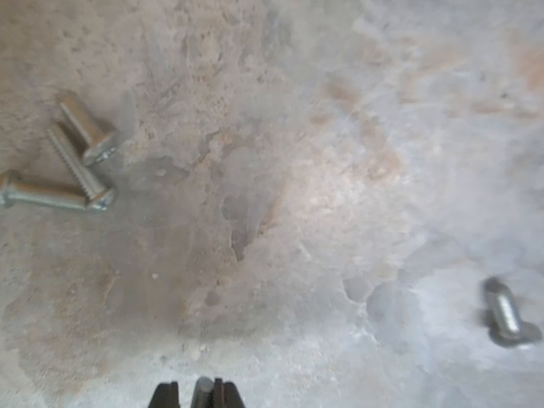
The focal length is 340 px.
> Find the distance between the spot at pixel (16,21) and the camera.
6.8cm.
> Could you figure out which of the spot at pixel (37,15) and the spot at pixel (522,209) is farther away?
The spot at pixel (522,209).
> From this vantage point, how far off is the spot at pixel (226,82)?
8.1cm.
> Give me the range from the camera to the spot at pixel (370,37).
8.3cm.
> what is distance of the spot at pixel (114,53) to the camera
7.4cm.
